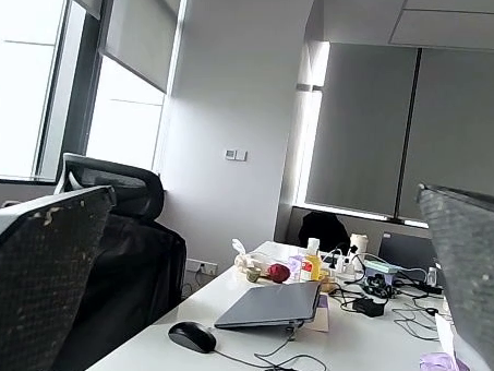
**Question:** How far does the camera sit from the mouse at [191, 336]? Give it in centimetres.
**Answer:** About 68 cm from the camera.

**Question:** How far does the camera sit from the black office chair at [119, 238]? Give it in centimetres.
**Answer:** About 76 cm from the camera.

**Question:** How far does the camera sit from the closed laptop at [263, 308]? Give it in centimetres.
**Answer:** About 85 cm from the camera.

**Question:** The mouse at [191, 336] — how long is it? Give it in centimetres.
**Answer:** Somewhere around 10 cm.

